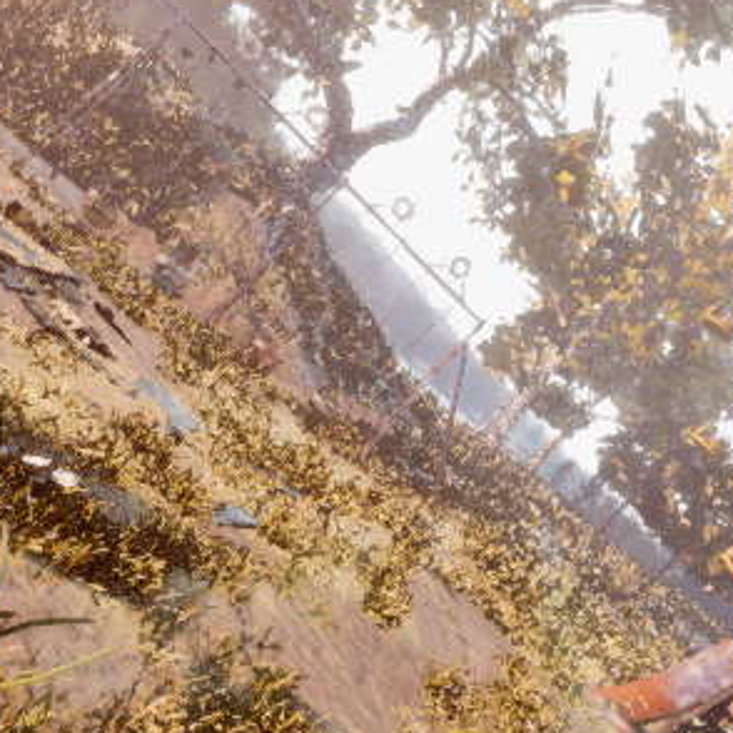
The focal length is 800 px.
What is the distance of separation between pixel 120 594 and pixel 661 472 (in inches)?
2273

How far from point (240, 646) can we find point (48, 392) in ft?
15.6

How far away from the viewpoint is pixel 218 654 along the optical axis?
887cm

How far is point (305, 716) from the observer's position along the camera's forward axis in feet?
27.2

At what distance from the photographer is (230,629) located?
9580mm

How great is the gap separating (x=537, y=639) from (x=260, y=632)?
14459mm

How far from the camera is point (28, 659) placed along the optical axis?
6.76m

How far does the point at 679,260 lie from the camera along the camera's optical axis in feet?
177

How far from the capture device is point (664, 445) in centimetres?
5619

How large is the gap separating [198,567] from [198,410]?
7196mm

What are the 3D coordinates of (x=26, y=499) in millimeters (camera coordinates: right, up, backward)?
(-3292, -1416, -8744)

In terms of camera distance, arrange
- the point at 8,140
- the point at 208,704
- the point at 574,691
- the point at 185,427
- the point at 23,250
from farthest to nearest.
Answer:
the point at 8,140 → the point at 574,691 → the point at 23,250 → the point at 185,427 → the point at 208,704

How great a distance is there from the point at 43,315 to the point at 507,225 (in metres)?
55.0

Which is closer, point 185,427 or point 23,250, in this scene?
point 185,427

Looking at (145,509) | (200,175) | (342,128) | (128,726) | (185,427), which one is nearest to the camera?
(128,726)

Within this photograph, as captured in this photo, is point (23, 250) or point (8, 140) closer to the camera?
point (23, 250)

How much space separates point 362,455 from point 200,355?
21.4ft

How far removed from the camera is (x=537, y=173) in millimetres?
46690

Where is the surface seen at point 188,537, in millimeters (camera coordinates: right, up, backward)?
(-2120, -2180, -10346)

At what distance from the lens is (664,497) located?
45.0m

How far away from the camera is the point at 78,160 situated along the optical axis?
2991 cm

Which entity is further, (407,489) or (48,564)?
(407,489)

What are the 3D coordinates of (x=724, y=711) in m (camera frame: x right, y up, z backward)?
(11.87, -11.50, -23.60)
